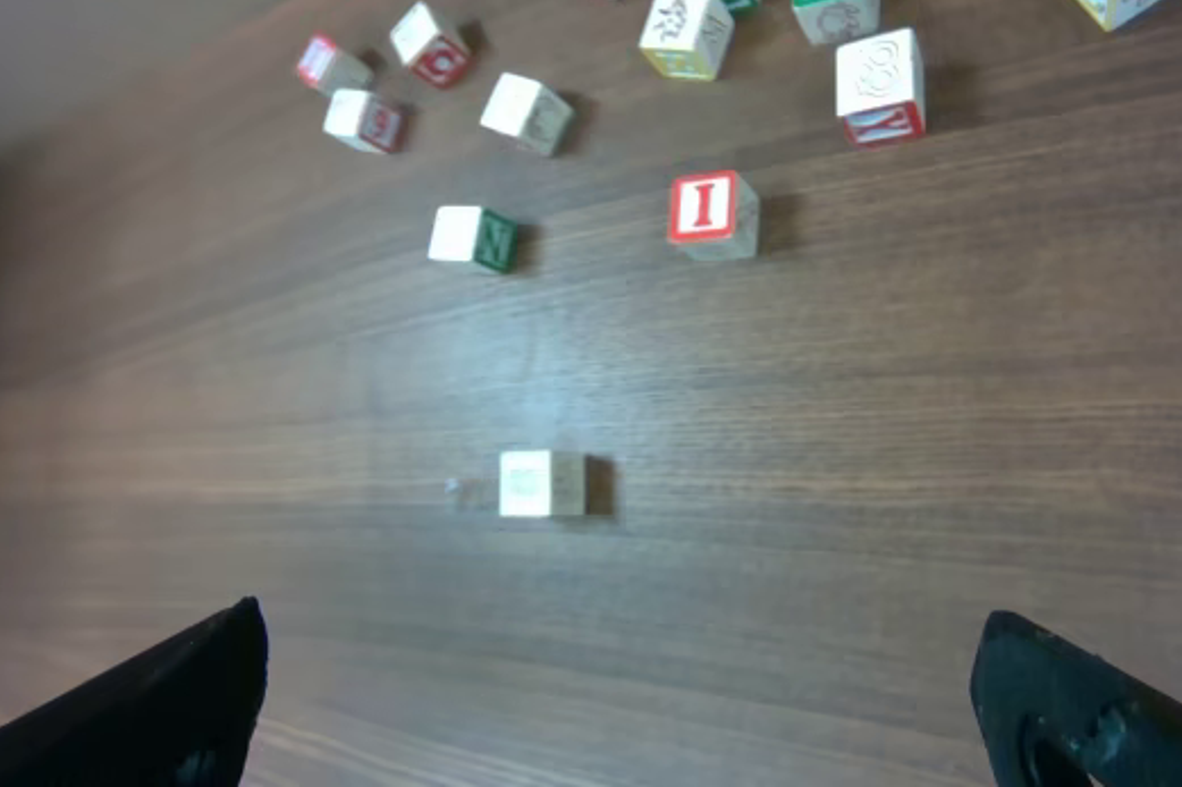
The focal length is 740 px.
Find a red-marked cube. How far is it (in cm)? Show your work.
Pixel: (713, 198)
Edge pixels: (670, 215), (758, 215)
Apparent span = 758 - 670 = 88 px
Actual span: about 3.9 cm
Depth = focal length * actual span / apparent span = 740 * 3.9 / 88 = 32.8 cm
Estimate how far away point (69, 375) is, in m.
0.65
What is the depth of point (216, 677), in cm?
8.4
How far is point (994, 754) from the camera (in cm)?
9.0
